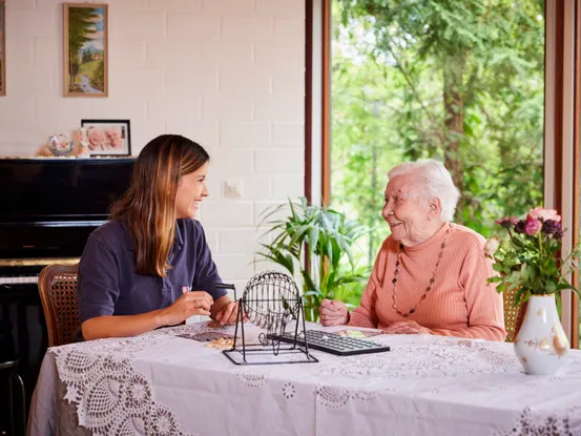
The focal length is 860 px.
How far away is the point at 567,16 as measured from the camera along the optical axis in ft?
12.6

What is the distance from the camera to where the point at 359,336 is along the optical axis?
7.55ft

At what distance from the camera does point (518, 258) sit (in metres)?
1.92

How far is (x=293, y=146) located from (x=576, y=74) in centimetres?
154

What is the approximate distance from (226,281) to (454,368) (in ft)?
9.17

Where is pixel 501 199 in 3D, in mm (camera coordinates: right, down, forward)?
(1011, -91, 4121)

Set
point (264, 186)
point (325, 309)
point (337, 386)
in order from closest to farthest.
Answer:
1. point (337, 386)
2. point (325, 309)
3. point (264, 186)

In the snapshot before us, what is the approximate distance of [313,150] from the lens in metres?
4.82

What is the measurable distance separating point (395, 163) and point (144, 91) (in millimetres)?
1382

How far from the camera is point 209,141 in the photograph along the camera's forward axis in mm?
4619

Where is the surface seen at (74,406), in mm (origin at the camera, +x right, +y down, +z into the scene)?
(-531, 461, 2123)

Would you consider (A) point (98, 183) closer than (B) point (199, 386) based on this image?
No

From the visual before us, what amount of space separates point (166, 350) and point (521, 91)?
2504 mm

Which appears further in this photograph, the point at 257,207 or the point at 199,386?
the point at 257,207

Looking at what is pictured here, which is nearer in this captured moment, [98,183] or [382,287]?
[382,287]

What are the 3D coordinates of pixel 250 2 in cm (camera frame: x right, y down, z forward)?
(-21, -116, 464)

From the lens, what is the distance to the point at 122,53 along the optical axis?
4.55 m

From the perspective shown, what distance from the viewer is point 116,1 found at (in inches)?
179

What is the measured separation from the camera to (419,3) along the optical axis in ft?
14.5

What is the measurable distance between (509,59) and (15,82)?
249cm

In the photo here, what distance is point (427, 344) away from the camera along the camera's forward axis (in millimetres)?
2199

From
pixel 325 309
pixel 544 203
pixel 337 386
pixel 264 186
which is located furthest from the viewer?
pixel 264 186

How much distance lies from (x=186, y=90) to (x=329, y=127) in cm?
83
